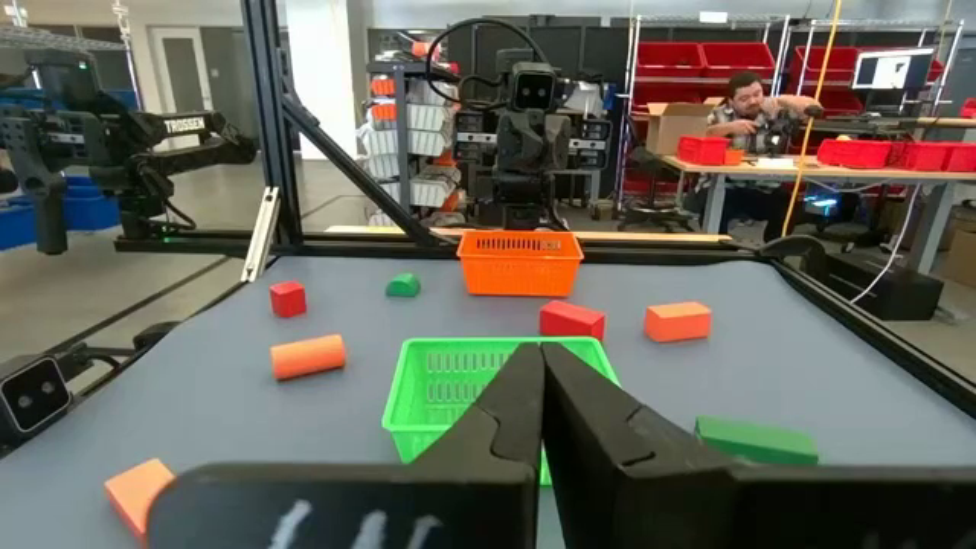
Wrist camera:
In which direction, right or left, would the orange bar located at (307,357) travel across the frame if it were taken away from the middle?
left
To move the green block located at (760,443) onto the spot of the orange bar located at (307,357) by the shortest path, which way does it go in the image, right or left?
left
